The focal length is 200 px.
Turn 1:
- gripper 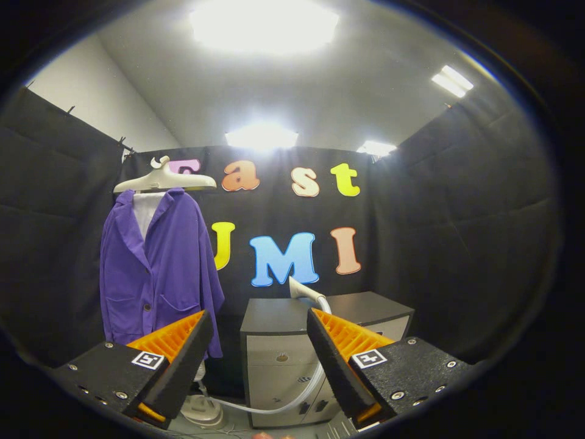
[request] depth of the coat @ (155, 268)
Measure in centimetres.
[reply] 42.3 centimetres
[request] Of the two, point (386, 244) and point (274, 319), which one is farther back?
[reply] Point (386, 244)
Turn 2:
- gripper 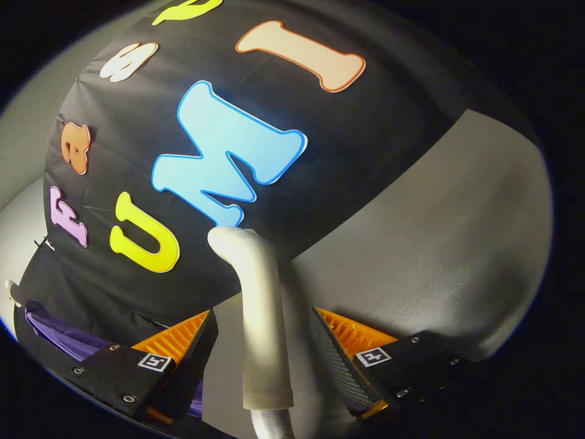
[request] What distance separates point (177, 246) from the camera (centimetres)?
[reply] 51.8 centimetres
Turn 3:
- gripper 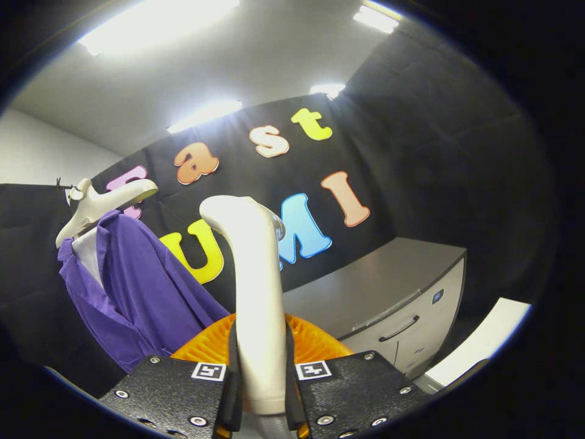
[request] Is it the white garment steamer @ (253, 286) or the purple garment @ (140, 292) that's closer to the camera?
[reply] The white garment steamer
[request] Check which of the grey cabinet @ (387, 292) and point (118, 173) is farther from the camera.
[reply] Point (118, 173)
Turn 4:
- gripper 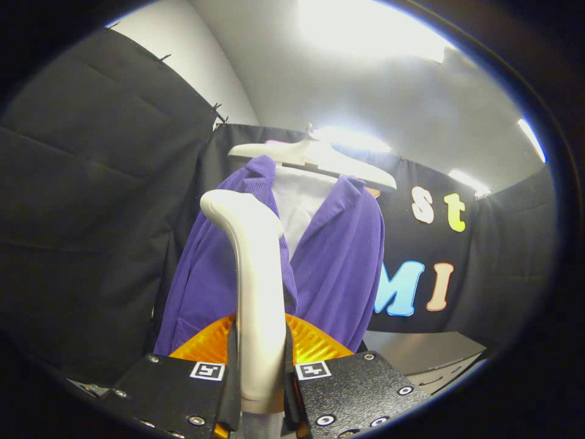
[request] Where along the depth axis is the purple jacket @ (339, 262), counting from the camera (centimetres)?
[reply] 30.7 centimetres
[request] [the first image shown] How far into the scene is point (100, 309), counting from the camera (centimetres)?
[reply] 55.6 centimetres
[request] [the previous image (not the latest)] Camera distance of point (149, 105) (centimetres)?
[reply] 161.2 centimetres
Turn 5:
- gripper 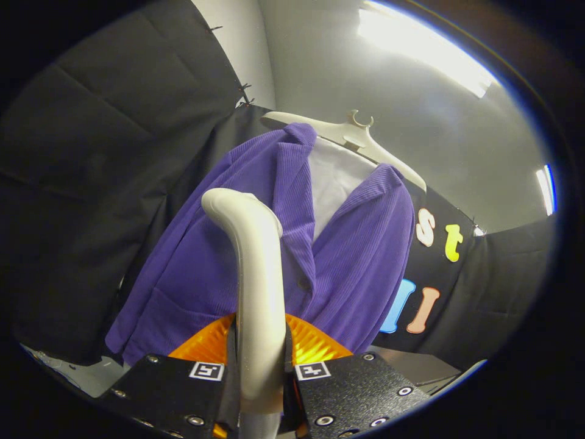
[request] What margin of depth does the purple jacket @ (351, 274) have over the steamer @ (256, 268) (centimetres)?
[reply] 12.3 centimetres
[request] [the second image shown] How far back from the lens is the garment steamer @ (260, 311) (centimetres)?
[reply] 13.5 centimetres
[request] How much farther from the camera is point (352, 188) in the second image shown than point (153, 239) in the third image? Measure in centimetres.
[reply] 12.3 centimetres
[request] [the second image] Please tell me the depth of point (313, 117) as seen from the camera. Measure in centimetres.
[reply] 35.9 centimetres
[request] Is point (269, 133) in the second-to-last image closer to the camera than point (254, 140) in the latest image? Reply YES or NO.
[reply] NO
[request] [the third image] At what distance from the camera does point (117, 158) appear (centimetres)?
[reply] 199.7 centimetres
